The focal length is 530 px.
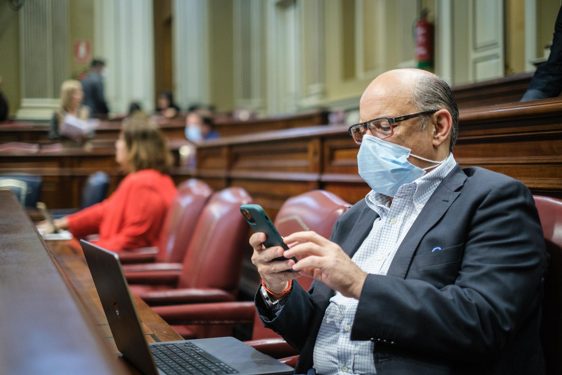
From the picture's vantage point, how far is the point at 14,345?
599 millimetres

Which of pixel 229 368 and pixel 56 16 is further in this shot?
pixel 56 16

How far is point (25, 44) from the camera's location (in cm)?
1123

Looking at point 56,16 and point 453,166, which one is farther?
point 56,16

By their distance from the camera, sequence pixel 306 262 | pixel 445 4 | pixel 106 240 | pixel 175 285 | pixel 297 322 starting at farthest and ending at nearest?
pixel 445 4 > pixel 106 240 > pixel 175 285 > pixel 297 322 > pixel 306 262

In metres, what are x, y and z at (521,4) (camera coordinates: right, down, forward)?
(1.99, -1.52, 4.42)

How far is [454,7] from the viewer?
17.1 ft

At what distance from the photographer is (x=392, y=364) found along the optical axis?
1.08m

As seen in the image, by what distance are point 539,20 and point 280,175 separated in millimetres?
2214

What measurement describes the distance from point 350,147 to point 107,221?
174 centimetres

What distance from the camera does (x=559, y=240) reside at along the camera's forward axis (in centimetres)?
111

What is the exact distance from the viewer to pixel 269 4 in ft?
34.8

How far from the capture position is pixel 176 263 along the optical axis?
2775 millimetres

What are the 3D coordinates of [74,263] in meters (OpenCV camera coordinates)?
(-0.82, 0.30, 2.12)

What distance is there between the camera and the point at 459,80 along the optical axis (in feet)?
17.5

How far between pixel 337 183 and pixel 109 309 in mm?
1712

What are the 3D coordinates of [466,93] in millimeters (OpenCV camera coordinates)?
(1269, -644, 3652)

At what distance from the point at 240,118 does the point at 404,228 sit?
7890mm

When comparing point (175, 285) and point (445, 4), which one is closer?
point (175, 285)

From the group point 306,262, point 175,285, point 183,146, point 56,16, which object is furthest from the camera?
point 56,16

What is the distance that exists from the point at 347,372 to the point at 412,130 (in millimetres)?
584

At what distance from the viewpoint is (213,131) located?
7480 mm

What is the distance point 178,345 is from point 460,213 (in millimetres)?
669
